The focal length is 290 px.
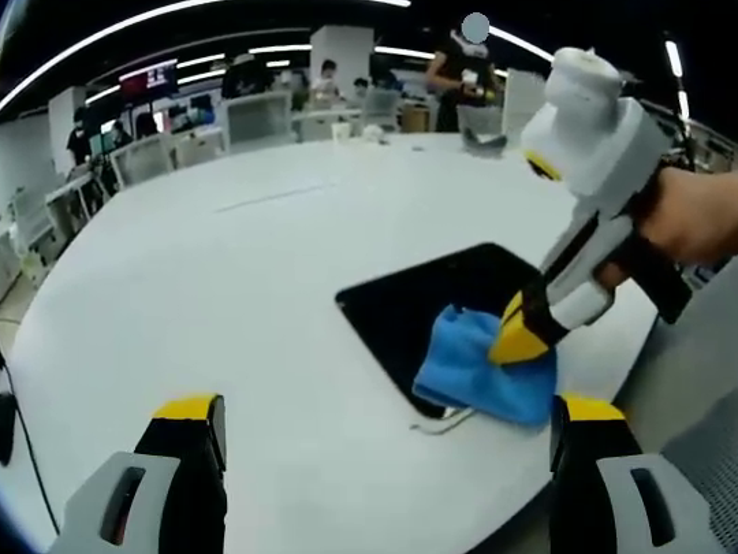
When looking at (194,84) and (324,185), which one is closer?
(324,185)

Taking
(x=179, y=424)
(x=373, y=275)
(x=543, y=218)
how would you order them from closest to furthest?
(x=179, y=424) < (x=373, y=275) < (x=543, y=218)

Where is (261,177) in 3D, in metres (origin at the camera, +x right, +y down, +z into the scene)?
(-0.267, -0.244, 0.654)

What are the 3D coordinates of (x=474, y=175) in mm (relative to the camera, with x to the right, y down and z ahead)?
(262, -251, 657)

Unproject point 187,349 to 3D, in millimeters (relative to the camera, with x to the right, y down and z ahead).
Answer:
(-165, 66, 222)

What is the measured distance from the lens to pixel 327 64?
3.54 metres

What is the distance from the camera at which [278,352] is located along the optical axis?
226 mm

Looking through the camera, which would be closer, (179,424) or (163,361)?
(179,424)

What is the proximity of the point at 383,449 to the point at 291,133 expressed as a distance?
1961mm

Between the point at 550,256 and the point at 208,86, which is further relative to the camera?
the point at 208,86

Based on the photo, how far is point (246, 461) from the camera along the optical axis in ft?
0.48

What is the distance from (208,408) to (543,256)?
399mm

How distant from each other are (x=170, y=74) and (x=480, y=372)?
317.9 centimetres

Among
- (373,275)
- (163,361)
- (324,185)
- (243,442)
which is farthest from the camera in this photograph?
(324,185)

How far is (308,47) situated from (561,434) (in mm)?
6217

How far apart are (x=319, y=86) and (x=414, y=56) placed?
2.21 meters

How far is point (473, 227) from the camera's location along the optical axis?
0.41 metres

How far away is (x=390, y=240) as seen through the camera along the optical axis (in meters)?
0.38

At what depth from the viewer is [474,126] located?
55.04 inches

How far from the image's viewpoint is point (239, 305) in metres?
0.27

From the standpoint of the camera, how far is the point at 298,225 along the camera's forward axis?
0.42 meters

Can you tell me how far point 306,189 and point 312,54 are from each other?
5570mm

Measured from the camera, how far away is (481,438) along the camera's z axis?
16.1 centimetres
